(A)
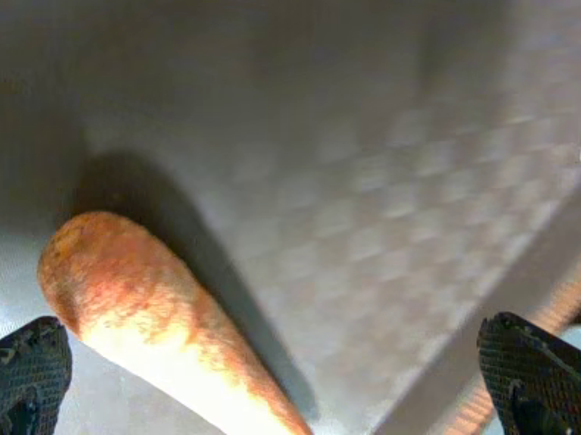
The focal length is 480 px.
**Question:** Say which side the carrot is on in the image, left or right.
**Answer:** left

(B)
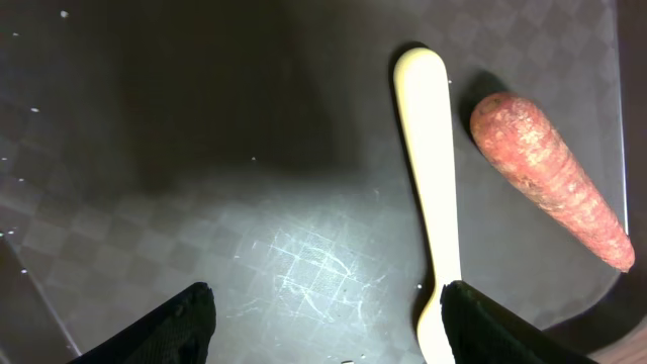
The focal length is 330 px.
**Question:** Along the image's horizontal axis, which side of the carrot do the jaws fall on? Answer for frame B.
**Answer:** left

